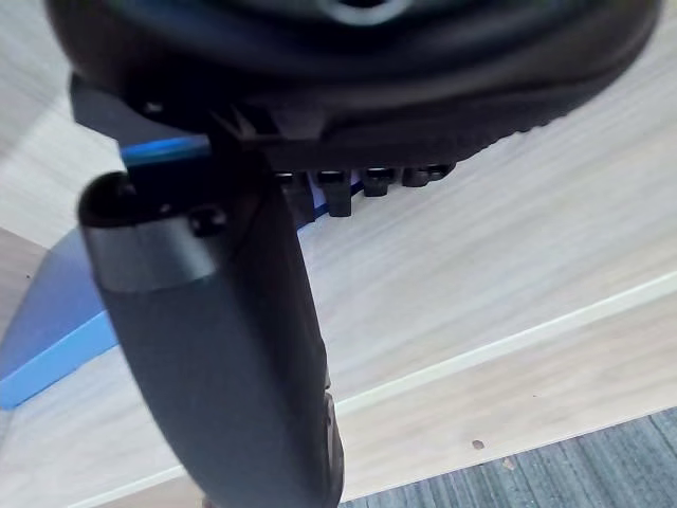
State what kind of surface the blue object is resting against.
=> The blue object is against a pale surface with a wood-like grain.
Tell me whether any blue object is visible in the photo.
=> Yes, a flat blue object is visible at the left.
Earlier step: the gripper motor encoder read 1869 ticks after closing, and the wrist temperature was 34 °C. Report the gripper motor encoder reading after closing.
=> 1869 ticks
Where along the depth axis is the pale shelf board at (507, 265), counting from the camera?
=> 14.4 cm
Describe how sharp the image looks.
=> The image is somewhat soft and blurry, with little fine detail.
